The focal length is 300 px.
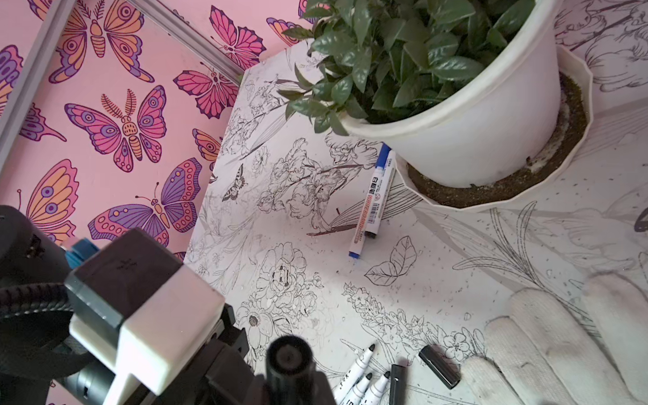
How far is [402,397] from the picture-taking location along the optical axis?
0.924ft

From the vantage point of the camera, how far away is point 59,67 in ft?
1.84

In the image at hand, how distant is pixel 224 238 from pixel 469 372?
46.7 centimetres

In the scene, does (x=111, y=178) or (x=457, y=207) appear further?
(x=111, y=178)

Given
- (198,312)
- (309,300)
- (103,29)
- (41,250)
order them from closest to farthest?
(198,312) → (41,250) → (309,300) → (103,29)

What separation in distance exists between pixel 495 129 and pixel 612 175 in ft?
0.33

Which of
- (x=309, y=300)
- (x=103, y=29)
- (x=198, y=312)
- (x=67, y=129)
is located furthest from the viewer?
(x=103, y=29)

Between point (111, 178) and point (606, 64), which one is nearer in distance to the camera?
point (606, 64)

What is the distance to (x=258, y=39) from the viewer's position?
707 millimetres

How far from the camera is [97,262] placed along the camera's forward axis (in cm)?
9.2

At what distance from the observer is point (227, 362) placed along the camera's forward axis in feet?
0.49

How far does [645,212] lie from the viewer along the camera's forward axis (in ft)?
0.78

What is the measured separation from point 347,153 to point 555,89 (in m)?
0.24

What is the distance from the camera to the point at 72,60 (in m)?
0.58

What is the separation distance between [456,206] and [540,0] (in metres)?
0.17

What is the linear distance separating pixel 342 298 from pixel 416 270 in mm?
96

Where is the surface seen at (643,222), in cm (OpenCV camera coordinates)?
(21.8, 1.4, 23.7)

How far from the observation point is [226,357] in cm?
15.2

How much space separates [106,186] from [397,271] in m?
0.65

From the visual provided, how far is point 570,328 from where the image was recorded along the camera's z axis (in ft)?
0.77

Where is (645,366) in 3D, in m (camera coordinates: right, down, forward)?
(0.196, 0.096, 0.208)

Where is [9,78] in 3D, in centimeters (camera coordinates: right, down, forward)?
(-59.0, -21.9, 50.8)

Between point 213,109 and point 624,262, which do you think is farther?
point 213,109
